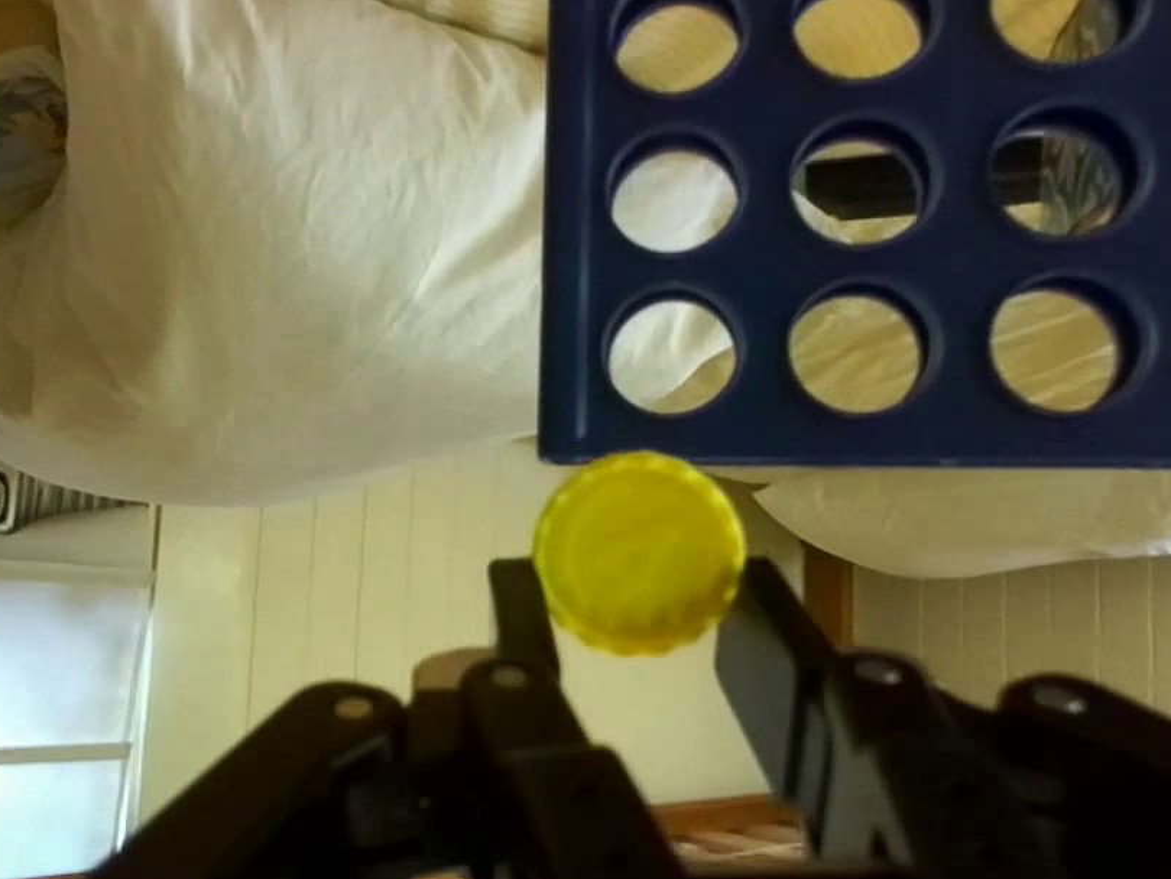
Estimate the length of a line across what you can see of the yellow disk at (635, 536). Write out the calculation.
Real span ≈ 3.1 cm
Edges: (608, 457), (674, 648)
Span in pixels = √((674 − 608)² + (648 − 457)²) = 202 px
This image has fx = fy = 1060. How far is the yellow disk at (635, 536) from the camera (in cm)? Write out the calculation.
Distance = focal length × real span / span in pixels = 1060 × 3.1 / 202 = 16.3 cm
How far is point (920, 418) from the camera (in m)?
0.194
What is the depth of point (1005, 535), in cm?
142.3
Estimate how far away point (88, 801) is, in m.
1.195
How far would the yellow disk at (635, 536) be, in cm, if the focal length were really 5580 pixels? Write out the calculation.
Distance = focal length × real span / span in pixels = 5580 × 3.1 / 202 = 85.6 cm
